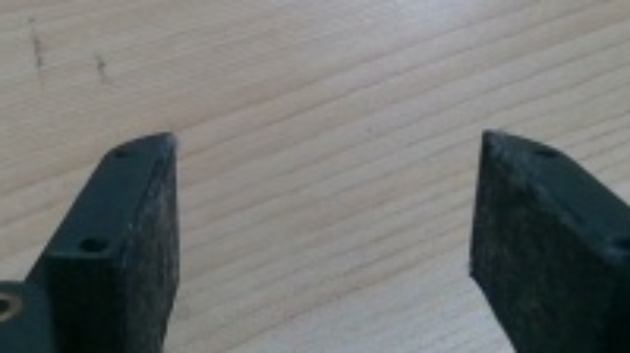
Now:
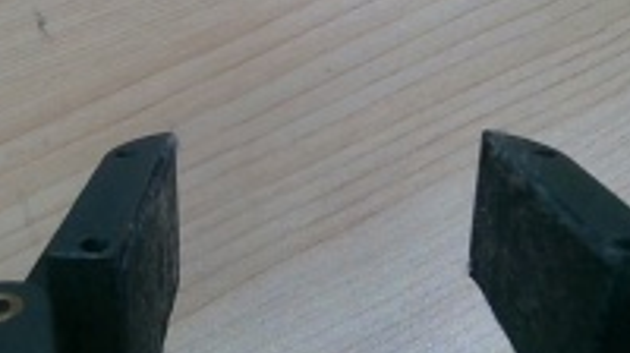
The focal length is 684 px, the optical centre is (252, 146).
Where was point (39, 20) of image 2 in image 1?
[99, 63]
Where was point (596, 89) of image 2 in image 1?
[622, 166]
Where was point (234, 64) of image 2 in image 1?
[281, 117]
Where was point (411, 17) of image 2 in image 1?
[449, 86]
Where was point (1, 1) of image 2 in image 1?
[65, 42]
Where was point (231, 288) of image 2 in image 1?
[271, 326]
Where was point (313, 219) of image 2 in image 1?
[351, 267]
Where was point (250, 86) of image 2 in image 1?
[296, 139]
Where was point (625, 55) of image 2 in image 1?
out of view
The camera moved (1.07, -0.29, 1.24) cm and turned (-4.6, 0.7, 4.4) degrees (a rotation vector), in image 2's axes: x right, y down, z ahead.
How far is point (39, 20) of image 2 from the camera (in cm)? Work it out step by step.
In image 1: (99, 63)
Lens distortion: small
With the camera's turn undone = (99, 63) rotated by (4.6, -0.7, -4.4) degrees = (80, 19)
Disparity in x = 80 - 39 = 41 px
Pixels from centre = 80 - 252 = -172 px
Depth = (focal length * move right - pixels from centre * move ahead) / disparity = (684 * 1.07 - (-172) * 1.24) / 41 = (731.88 - (-213.28)) / 41 = 945.16 / 41 = 23.1 cm
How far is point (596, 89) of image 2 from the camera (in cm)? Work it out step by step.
In image 1: (622, 166)
Lens distortion: small
With the camera's turn undone = (622, 166) rotated by (4.6, -0.7, -4.4) degrees = (611, 83)
Disparity in x = 611 - 596 = 15 px
Pixels from centre = 611 - 252 = 359 px
Depth = (focal length * move right - pixels from centre * move ahead) / disparity = (684 * 1.07 - 359 * 1.24) / 15 = (731.88 - 445.16) / 15 = 286.72 / 15 = 19.1 cm
